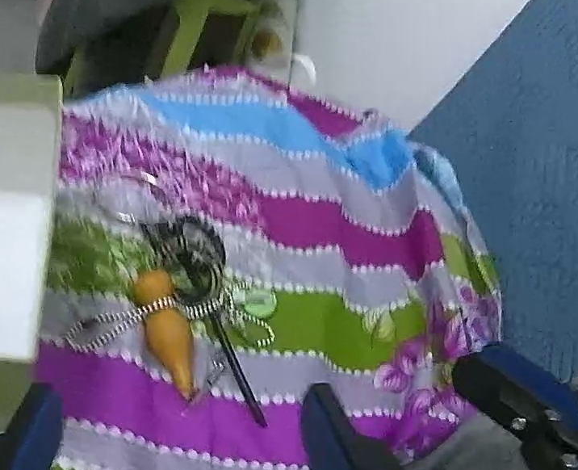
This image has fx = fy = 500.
Comparing point 188,38 with point 362,340, the object at greater depth is point 188,38.
The camera is separated from point 298,379 by thirty-four centimetres.
Depth-wise, of point 344,21 and point 468,359, the nearer is point 468,359.
Depth comparison of point 505,388 and point 387,174: the farther is point 387,174.
Straight-line distance, point 387,174 to point 298,379: thirty centimetres.
